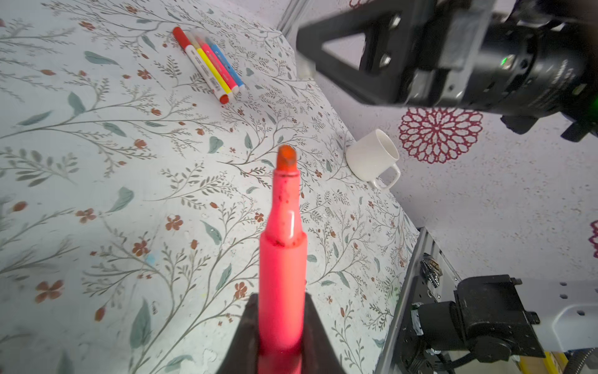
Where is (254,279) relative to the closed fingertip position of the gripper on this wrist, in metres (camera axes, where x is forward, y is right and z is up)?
(0.145, -0.030, -0.050)

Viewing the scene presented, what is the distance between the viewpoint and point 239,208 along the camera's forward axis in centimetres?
27.1

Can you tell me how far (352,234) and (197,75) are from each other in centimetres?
37.4

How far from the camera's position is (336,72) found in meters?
0.154

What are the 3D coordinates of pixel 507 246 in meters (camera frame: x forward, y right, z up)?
(0.506, 0.548, -0.139)

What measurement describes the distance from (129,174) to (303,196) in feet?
0.795

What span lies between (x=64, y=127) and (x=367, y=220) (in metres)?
0.476

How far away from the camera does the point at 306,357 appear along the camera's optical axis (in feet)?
0.199

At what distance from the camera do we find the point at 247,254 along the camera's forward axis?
0.815 ft

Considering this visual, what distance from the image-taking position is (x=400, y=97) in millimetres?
143

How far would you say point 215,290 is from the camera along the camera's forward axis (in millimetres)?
210

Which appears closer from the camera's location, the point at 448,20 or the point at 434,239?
the point at 448,20

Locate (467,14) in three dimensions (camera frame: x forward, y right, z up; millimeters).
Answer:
(115, 103, 88)

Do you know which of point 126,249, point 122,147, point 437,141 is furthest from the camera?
point 437,141

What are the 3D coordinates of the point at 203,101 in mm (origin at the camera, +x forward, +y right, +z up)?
(325, -121, 121)

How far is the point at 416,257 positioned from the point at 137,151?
0.581 m

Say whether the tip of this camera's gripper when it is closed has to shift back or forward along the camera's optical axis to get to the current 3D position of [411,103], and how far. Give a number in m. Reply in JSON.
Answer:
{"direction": "forward", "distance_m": 0.044}

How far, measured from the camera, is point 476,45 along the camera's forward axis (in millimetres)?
118

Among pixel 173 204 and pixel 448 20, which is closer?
pixel 448 20

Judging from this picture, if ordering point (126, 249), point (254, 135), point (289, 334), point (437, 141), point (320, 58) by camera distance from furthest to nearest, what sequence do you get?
point (437, 141), point (254, 135), point (126, 249), point (320, 58), point (289, 334)

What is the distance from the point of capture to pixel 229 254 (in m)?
0.236

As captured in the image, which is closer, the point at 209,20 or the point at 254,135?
the point at 254,135

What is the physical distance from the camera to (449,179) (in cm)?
54.7

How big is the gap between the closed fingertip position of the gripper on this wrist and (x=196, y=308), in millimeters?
138

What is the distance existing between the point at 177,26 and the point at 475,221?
2.573 feet

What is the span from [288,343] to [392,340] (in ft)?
1.148

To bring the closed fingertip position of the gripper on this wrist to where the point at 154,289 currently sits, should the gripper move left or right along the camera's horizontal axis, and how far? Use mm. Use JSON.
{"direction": "left", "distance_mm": 110}
